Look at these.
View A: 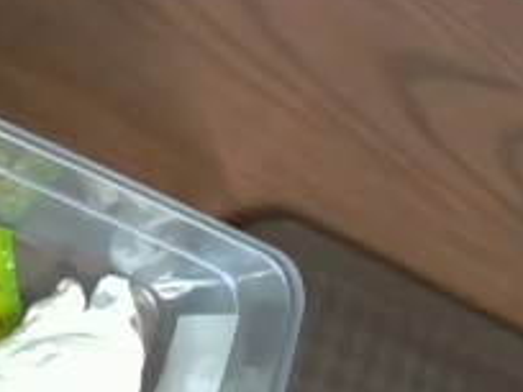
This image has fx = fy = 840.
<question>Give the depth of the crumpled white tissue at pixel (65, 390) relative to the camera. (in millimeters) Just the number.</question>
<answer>336</answer>
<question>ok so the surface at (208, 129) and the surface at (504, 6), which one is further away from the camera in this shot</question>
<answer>surface at (504, 6)</answer>
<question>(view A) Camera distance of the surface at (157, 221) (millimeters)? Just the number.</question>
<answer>315</answer>
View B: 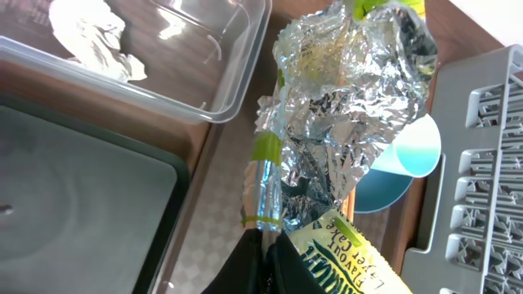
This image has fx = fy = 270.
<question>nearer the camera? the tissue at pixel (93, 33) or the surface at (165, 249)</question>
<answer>tissue at pixel (93, 33)</answer>
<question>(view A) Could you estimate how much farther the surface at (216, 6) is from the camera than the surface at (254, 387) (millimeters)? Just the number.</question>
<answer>133</answer>
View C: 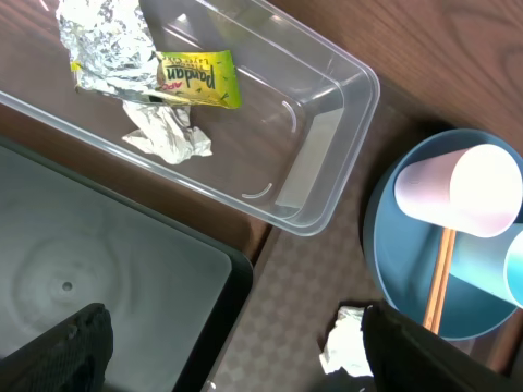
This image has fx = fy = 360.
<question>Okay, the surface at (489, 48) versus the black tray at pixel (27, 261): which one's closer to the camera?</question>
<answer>black tray at pixel (27, 261)</answer>
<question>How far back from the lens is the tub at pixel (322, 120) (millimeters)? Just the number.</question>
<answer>318</answer>
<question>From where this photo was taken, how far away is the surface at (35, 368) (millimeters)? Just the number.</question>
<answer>60</answer>
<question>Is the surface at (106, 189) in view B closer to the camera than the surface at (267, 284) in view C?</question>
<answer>Yes</answer>
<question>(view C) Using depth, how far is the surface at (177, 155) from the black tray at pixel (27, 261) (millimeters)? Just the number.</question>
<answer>151</answer>
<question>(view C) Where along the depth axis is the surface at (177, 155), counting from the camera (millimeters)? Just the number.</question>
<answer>288</answer>
